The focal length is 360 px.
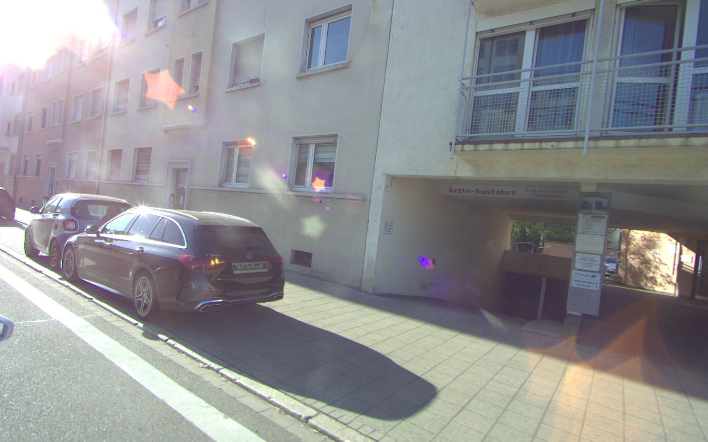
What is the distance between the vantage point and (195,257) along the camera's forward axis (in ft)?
14.6

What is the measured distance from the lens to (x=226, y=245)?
4.83 metres

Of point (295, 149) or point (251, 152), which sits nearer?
point (295, 149)

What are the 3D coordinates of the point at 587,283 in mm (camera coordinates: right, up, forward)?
(4545, -991, 7127)

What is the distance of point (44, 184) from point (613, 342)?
2981 cm

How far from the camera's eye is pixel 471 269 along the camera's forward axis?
519 inches

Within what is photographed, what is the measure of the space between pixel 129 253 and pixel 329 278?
15.0ft

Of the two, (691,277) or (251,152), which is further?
(691,277)

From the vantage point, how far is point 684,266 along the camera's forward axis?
1399 cm

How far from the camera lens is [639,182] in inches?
225

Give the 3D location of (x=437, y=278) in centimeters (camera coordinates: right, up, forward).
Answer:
(244, -136, 1085)

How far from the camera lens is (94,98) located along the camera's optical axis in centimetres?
1922

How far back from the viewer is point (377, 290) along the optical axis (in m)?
8.18

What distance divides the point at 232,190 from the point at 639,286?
55.7 feet

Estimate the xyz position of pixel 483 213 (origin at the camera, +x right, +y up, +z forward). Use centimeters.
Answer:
(480, 64, 1368)

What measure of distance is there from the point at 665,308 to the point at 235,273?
11225mm

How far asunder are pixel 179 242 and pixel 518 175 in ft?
18.4

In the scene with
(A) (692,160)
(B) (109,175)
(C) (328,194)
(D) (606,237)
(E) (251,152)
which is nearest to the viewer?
(A) (692,160)

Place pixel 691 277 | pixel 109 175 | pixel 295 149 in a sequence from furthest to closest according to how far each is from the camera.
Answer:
pixel 109 175 → pixel 691 277 → pixel 295 149

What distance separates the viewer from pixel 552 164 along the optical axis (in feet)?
20.5

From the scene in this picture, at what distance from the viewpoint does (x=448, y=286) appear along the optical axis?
1160 cm

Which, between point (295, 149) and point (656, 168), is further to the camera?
point (295, 149)

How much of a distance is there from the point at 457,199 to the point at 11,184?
3435cm
